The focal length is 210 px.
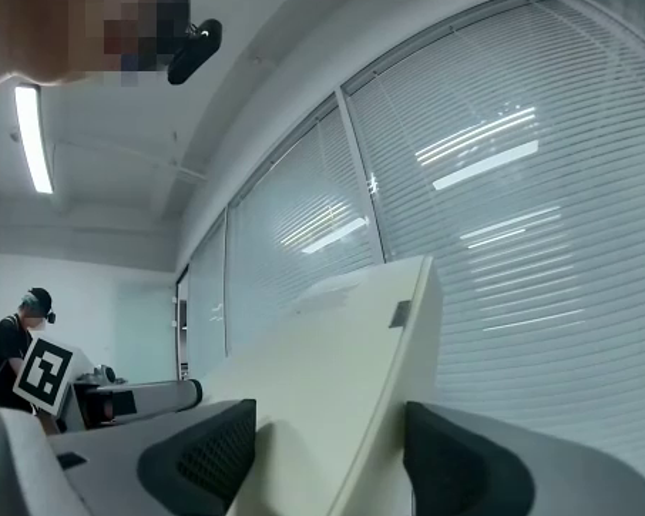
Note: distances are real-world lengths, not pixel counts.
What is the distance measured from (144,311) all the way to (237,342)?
7.353ft

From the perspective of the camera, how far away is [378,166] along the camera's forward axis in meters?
0.666

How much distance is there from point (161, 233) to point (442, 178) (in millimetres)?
3578

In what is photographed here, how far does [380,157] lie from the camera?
2.180 feet

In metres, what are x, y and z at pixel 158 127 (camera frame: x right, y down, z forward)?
(-1.585, -1.347, 1.724)

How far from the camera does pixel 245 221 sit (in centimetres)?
127.8

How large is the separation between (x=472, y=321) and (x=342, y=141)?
765 millimetres

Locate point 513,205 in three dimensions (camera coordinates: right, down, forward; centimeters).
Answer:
(40.5, -12.8, 37.5)

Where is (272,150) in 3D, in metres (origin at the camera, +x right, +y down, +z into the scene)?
(-0.273, -0.604, 1.157)

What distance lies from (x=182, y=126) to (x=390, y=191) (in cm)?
221.3

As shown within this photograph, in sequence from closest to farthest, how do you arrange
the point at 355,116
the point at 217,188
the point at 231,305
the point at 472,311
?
1. the point at 472,311
2. the point at 355,116
3. the point at 231,305
4. the point at 217,188

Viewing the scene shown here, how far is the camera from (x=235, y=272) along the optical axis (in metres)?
1.226

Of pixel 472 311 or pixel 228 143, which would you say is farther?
pixel 228 143

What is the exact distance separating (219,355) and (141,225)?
2740 mm

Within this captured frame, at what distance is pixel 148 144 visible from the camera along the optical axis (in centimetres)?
185.0

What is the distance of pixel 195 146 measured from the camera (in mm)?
2144

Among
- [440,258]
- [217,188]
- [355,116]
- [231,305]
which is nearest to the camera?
[440,258]

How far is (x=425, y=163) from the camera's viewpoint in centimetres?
55.2

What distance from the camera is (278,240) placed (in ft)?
3.199

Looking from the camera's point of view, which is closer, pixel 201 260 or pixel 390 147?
pixel 390 147

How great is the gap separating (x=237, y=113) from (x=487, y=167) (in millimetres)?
2308

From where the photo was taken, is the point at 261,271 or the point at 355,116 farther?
the point at 261,271

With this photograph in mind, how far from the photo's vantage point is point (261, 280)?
100.6 centimetres
